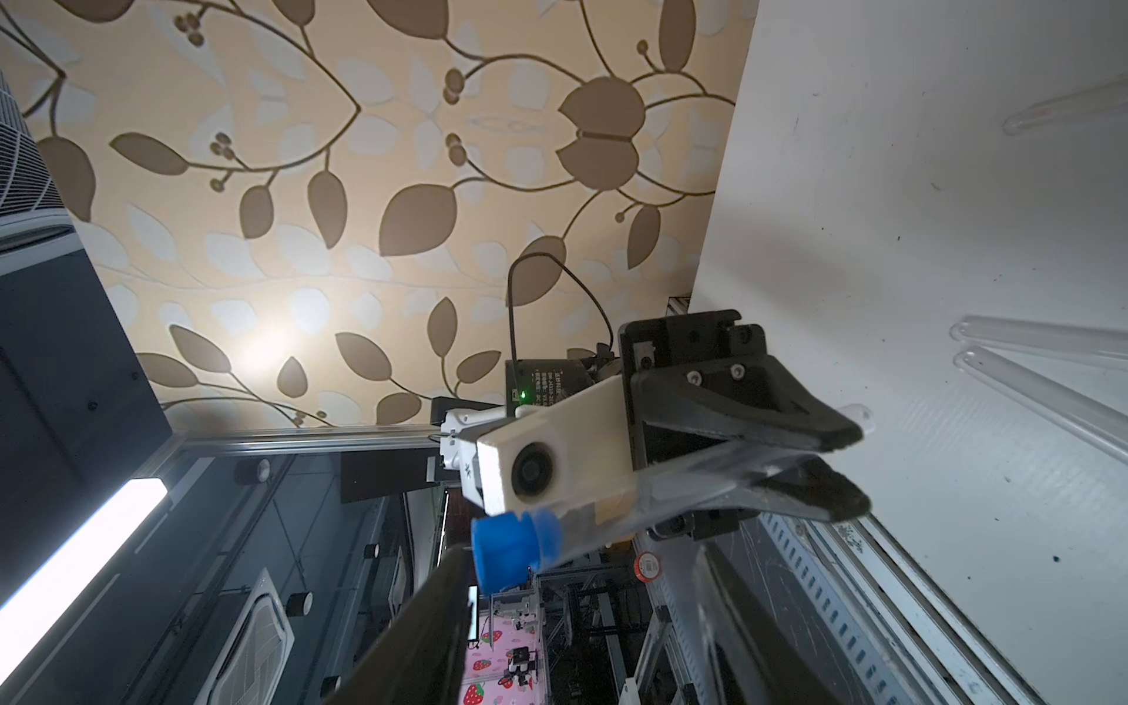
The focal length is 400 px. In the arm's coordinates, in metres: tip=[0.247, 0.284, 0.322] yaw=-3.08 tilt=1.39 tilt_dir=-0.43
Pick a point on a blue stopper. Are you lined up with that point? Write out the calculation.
Blue stopper: pixel (509, 549)
Going straight down, the gripper lands at: (575, 570)
Gap right in the image: about -0.004 m
Gap up in the image: about 0.004 m
Image right, in the arm's axes = (cos(yaw), sin(yaw)) = (cos(-3.08), sin(-3.08)) = (-0.998, -0.062)
Image up, in the arm's axes = (-sin(yaw), cos(yaw)) = (0.062, -0.998)
Move = gap right * image right + gap up * image up = -0.004 * (-0.998, -0.062) + 0.004 * (0.062, -0.998) = (0.004, -0.004) m
New position = tip + move = (0.247, 0.284) + (0.004, -0.004) = (0.251, 0.280) m
Length of the move = sqrt(0.004^2 + (-0.004)^2) = 0.006 m
Lined up (within 0.02 m)? 0.006 < 0.02, so yes
